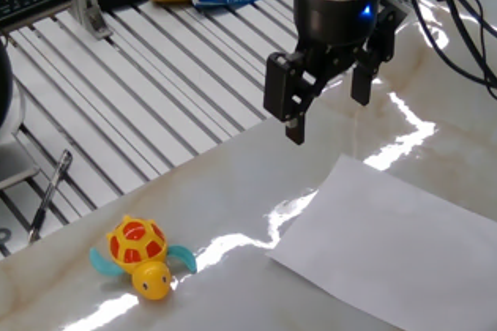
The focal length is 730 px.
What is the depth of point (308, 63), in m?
0.66
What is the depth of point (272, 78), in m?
0.66
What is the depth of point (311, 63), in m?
0.66
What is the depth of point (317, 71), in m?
0.67
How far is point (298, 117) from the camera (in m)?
0.70
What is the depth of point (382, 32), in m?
0.71
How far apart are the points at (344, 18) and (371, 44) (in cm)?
12.2
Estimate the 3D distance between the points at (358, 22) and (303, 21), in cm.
4.8
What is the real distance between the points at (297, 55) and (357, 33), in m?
0.06
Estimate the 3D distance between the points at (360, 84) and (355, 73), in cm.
1.2
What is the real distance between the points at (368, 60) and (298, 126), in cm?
9.3
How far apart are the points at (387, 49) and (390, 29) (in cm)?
2.3
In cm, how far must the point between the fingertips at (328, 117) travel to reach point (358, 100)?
4.2
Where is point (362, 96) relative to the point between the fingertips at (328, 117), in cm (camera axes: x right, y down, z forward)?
3.5, -2.3, 1.0
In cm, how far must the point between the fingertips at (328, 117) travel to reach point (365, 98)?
4.4
